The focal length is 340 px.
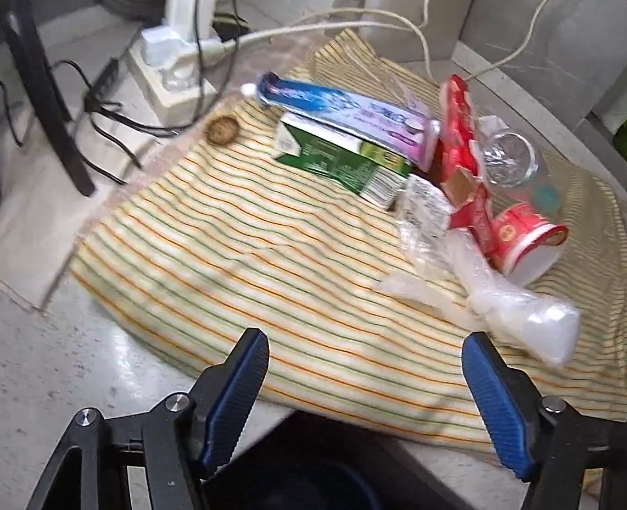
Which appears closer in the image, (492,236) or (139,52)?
(492,236)

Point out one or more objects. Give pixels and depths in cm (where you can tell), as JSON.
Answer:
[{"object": "red-and-white cup", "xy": [526, 242], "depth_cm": 21.1}, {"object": "green carton", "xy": [340, 160], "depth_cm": 25.3}, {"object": "yellow striped cloth", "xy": [230, 253], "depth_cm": 20.8}, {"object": "tripod", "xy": [42, 95]}, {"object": "clear plastic bottle", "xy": [513, 157]}, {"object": "blue toothpaste tube", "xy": [340, 107], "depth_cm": 24.9}]

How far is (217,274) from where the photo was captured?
19.7cm

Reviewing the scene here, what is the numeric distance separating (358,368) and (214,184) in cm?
16.7

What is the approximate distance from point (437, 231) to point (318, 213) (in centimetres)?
8.6

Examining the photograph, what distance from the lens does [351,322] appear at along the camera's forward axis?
0.669 ft

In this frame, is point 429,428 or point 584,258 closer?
point 429,428

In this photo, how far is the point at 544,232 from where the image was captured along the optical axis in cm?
20.5

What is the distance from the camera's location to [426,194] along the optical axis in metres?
0.204

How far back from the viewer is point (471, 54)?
0.517m

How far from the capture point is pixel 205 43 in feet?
0.866

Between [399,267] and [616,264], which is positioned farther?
[616,264]

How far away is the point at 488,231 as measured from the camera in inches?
8.53

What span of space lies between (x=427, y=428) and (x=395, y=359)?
49mm

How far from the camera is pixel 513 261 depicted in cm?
21.9

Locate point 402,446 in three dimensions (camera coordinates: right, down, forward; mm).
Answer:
(53, 124, 188)

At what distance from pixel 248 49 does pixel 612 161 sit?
627 millimetres

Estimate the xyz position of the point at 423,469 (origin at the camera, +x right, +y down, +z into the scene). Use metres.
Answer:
(0.068, 0.144, 0.183)
